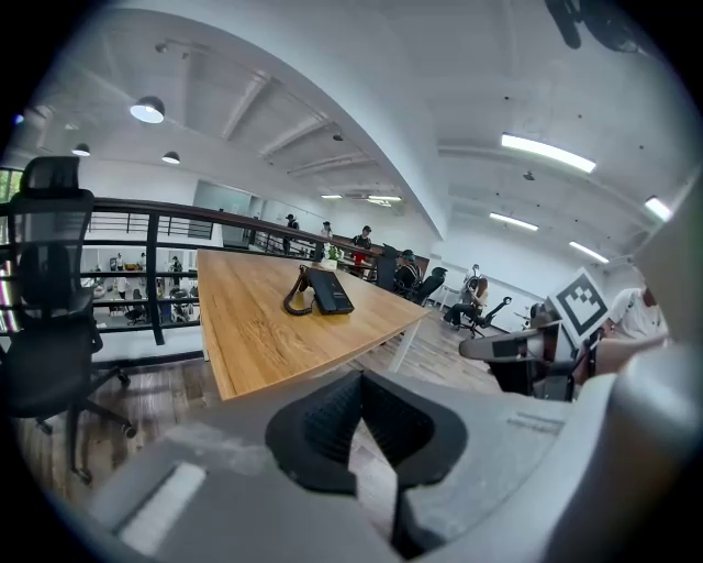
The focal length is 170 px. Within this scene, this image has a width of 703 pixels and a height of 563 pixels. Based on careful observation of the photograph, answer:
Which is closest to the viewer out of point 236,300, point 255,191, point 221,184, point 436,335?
point 236,300

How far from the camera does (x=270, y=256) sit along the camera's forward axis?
1081 mm

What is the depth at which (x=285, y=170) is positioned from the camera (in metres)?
5.825

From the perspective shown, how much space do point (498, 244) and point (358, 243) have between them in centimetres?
428.5

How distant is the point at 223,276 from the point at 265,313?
11.41 inches

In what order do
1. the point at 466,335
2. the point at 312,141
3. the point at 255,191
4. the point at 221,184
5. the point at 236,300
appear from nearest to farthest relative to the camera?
the point at 236,300 < the point at 466,335 < the point at 312,141 < the point at 221,184 < the point at 255,191

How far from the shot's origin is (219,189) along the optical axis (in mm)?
4715

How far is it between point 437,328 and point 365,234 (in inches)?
105.11

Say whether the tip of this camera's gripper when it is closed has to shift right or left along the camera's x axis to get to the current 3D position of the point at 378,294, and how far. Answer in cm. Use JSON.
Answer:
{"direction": "right", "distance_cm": 13.8}

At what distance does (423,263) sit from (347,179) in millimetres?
3907

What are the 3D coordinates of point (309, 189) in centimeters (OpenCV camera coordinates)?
(-187.8, -400.7, 636.0)

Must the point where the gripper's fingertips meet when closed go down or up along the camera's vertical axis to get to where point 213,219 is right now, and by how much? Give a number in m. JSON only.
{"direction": "up", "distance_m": 0.453}

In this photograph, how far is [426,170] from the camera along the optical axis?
268.5cm

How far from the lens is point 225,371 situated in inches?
7.80

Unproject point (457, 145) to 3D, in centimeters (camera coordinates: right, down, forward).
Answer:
(202.9, -270.7, 236.2)

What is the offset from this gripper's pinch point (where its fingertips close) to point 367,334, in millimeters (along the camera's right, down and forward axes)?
(31, 90, 346)

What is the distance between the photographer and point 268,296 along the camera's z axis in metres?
0.489

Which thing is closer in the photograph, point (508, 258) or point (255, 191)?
point (508, 258)

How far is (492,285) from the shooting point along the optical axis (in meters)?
4.144

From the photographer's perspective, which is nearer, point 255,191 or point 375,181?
point 375,181

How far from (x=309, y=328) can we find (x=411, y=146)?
117.08 inches

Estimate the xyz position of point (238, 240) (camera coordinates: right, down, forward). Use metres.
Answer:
(-4.557, -1.745, 5.730)

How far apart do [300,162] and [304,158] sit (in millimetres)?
411

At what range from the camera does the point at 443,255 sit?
16.415ft

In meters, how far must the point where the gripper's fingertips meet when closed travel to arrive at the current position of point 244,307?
0.395

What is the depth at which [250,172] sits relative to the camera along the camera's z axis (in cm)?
497.6

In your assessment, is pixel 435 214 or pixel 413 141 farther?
pixel 435 214
